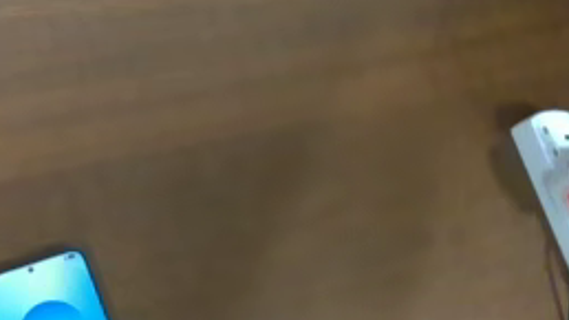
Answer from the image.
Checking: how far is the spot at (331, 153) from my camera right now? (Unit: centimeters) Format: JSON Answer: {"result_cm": 60.1}
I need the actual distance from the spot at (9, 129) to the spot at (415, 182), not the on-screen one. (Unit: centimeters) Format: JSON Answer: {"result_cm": 33.8}
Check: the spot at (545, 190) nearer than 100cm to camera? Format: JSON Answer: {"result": true}
